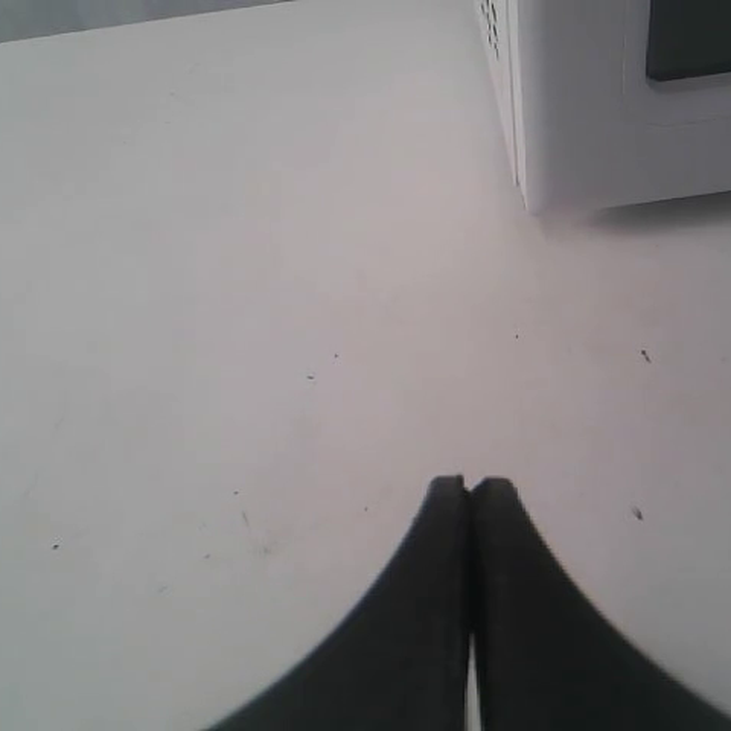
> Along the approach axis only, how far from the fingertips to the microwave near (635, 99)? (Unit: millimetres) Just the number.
239
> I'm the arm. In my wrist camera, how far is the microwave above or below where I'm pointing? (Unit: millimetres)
up by 52
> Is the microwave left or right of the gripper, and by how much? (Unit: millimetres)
right by 73
